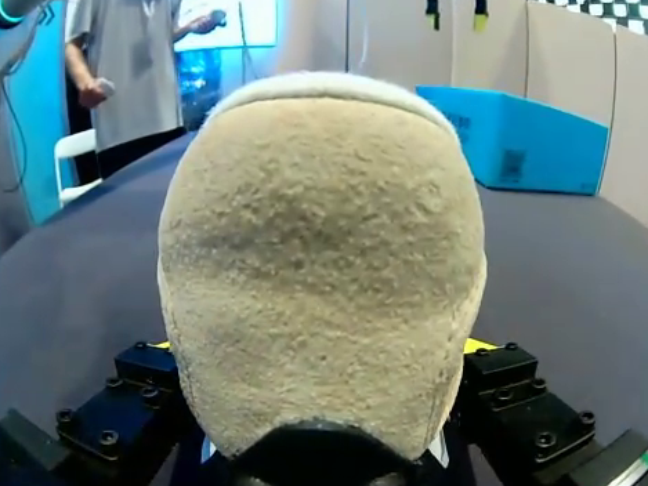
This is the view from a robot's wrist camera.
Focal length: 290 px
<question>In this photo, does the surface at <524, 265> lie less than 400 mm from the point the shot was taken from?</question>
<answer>Yes</answer>
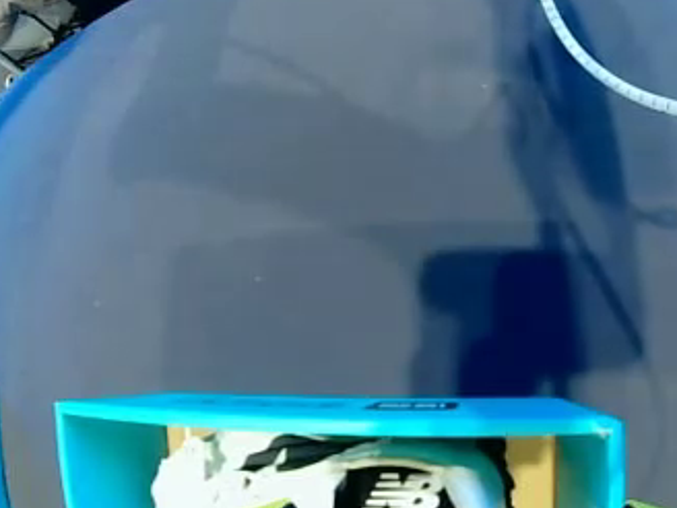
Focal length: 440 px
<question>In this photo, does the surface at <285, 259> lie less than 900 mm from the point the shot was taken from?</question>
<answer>Yes</answer>
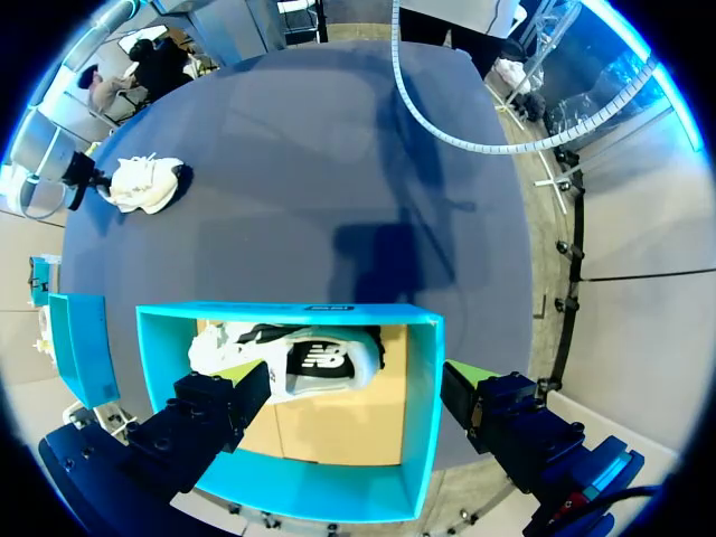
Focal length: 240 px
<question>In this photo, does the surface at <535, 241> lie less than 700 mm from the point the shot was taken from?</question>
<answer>No</answer>
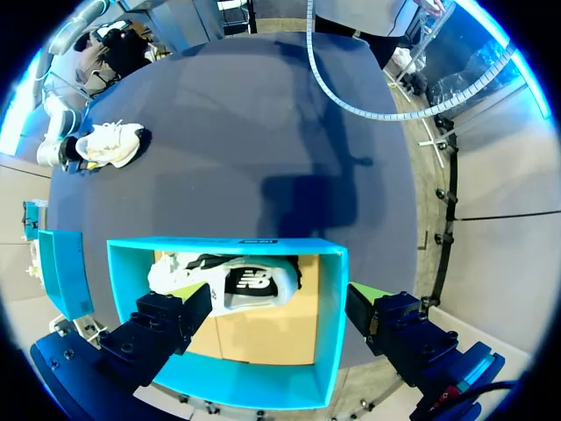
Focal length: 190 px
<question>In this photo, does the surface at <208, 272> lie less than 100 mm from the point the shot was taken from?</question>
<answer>No</answer>
